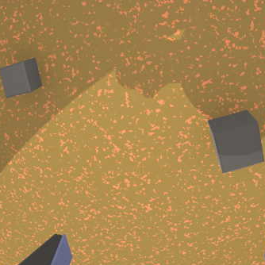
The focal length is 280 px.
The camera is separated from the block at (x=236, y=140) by 168mm.
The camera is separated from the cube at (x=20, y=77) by 179mm.
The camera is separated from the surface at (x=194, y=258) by 248mm.
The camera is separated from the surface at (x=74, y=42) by 187mm.
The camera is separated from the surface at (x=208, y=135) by 200mm.
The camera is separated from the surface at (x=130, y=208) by 233mm.
